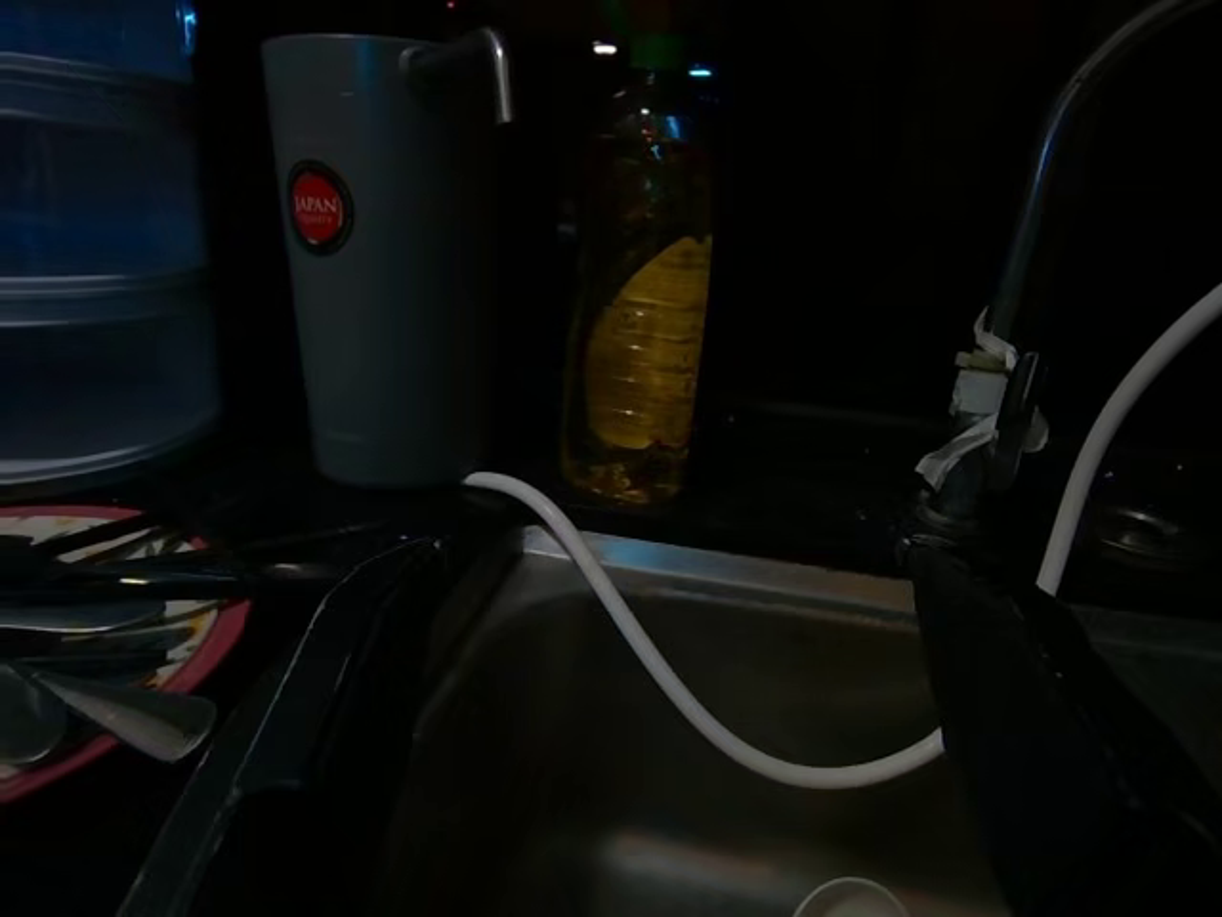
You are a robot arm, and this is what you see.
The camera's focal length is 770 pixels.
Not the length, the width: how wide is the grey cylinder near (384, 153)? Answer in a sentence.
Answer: Edge to edge, the grey cylinder near (384, 153) spans 111 millimetres.
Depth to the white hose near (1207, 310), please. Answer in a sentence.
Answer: The distance between the lens and the white hose near (1207, 310) is 328 millimetres.
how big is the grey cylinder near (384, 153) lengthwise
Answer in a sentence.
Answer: The maximum extent of the grey cylinder near (384, 153) is roughly 236 millimetres.
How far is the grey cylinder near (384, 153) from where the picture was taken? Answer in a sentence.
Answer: The grey cylinder near (384, 153) is at a depth of 392 millimetres.
